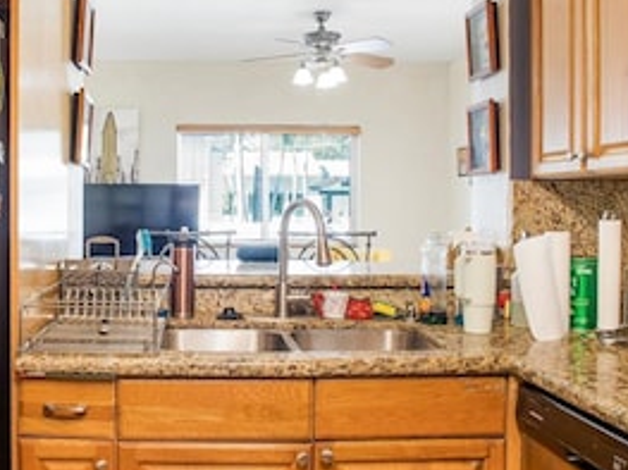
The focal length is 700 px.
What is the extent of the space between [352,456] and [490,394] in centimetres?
36

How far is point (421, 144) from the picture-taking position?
6.84m

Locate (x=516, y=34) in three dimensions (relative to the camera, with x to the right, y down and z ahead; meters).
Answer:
(0.60, -0.61, 2.25)

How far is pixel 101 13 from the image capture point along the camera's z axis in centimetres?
467

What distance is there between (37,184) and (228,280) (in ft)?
2.42

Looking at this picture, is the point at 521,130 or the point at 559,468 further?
the point at 521,130

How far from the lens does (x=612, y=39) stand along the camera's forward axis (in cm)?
183

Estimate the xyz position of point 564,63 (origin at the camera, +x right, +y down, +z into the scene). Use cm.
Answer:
(66, -47, 204)

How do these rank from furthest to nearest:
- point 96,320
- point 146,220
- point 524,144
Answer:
point 146,220
point 524,144
point 96,320

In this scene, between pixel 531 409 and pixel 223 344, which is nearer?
pixel 531 409

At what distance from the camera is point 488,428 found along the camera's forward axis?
5.71ft

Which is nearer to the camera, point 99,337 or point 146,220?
point 99,337

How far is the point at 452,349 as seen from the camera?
1.83 meters

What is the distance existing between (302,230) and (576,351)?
489cm

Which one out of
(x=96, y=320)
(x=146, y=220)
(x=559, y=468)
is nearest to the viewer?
(x=559, y=468)

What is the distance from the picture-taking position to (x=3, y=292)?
1.61 meters

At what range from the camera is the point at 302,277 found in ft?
7.62

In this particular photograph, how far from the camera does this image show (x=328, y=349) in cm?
221

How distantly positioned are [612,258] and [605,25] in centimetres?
62

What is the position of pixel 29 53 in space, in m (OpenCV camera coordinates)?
(-0.71, -0.45, 1.65)

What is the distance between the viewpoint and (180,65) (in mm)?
6396

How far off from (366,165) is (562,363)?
513cm

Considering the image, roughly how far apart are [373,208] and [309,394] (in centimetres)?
517
